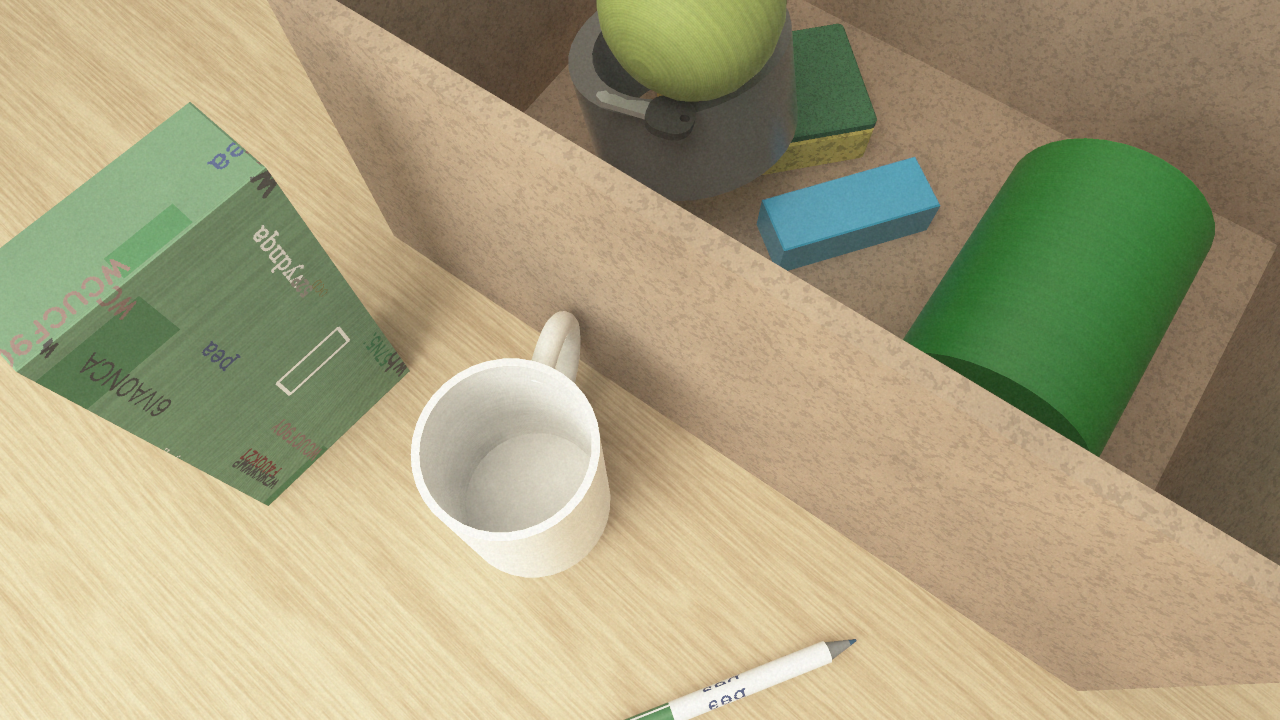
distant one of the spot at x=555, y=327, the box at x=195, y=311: the spot at x=555, y=327
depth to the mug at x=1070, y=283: 312 mm
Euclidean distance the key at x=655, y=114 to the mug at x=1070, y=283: 166 mm
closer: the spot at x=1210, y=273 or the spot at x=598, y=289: the spot at x=598, y=289
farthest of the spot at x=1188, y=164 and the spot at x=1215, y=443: the spot at x=1188, y=164
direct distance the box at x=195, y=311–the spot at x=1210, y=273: 454 mm
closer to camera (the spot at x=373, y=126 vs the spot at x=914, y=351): the spot at x=914, y=351
